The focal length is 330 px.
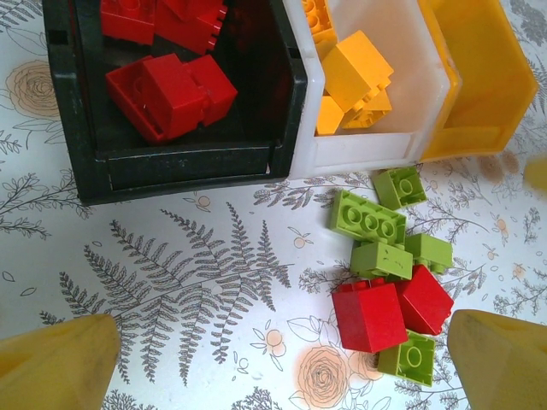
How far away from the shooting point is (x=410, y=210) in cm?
29.5

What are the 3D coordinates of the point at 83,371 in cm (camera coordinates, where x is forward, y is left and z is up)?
(7.9, 4.6, -4.0)

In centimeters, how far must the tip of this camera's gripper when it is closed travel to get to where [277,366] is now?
13.4

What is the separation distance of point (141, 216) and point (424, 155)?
21.7 cm

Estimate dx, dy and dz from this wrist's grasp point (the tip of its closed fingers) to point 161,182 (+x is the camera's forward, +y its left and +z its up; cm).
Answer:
(8.7, 6.4, 4.7)

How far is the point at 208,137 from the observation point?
0.763 ft

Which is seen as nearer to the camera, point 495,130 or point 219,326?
point 219,326

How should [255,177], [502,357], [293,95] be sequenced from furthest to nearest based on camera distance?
[255,177] → [293,95] → [502,357]

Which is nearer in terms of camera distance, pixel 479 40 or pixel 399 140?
pixel 399 140

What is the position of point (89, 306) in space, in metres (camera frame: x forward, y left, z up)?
(0.179, 0.101, -0.055)

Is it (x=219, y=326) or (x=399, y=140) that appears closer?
(x=219, y=326)

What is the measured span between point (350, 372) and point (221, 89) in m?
0.21

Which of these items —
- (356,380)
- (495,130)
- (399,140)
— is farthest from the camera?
(495,130)

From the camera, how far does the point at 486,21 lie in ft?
1.02

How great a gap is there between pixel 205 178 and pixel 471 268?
259 millimetres

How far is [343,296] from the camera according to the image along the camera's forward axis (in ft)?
0.74

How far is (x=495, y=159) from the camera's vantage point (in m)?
0.37

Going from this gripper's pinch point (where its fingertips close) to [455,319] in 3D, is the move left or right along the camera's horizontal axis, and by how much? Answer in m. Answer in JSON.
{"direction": "right", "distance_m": 0.047}

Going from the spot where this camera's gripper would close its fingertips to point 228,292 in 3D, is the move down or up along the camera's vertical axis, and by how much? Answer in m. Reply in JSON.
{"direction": "down", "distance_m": 0.021}

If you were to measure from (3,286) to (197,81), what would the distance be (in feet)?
0.50

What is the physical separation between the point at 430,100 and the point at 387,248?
11.3 centimetres

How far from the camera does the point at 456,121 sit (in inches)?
13.78

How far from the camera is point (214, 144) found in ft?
0.61

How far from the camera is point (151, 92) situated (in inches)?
7.05

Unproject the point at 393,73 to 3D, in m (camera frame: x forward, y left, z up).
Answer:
(0.267, -0.094, 0.106)

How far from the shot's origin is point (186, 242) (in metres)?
0.21

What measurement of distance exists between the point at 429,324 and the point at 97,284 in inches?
8.38
